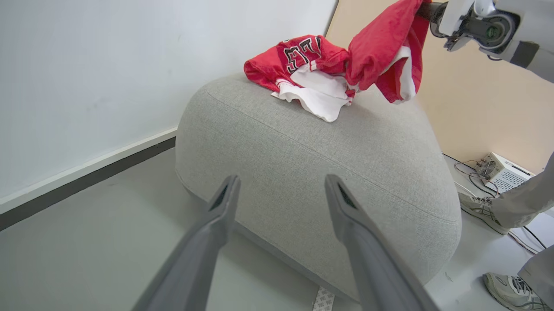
Query: Compare the depth of the big grey seat @ <303, 151> and the crumpled jersey @ <303, 61>. Which is farther?
A: the big grey seat B: the crumpled jersey
Result: B
Query: How much distance separates the camera from the hanging jersey @ <381, 48>?
A: 19.9cm B: 48.5cm C: 31.1cm D: 75.8cm
Result: C
Query: From pixel <503, 79>, how far is the hanging jersey @ <381, 48>?
A: 321.8cm B: 136.6cm C: 493.9cm D: 209.7cm
Result: B
Query: Which sits closer to the camera, the white wall @ <87, 64> or pixel <262, 19>, in this frame?
A: pixel <262, 19> B: the white wall @ <87, 64>
Result: B
Query: what is distance between the big grey seat @ <303, 151> and the crumpled jersey @ <303, 61>
A: 11.6cm B: 18.8cm
Result: B
Query: Check which of pixel <82, 76> and pixel <58, 12> is farther from the camera.
A: pixel <58, 12> B: pixel <82, 76>
Result: B
Query: Which one is closer up, pixel <488, 180> or pixel <66, 245>?
A: pixel <488, 180> B: pixel <66, 245>
Result: B
Query: How much further from the camera does pixel <503, 79> appear to be than pixel <263, 10>?
A: 31.8cm B: 14.8cm C: 6.9cm
Result: A
